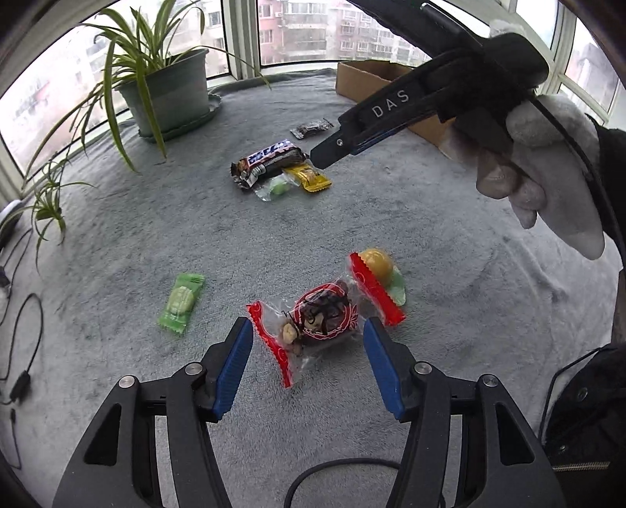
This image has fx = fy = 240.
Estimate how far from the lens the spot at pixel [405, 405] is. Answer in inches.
about 2.4 in
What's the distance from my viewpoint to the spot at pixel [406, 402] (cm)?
about 6.2 cm
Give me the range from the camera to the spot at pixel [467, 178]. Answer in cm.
about 24.6 cm
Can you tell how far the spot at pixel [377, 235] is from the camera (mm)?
about 195 mm
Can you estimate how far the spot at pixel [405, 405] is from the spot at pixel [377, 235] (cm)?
about 15.2 cm
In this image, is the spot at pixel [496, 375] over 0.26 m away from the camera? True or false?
false
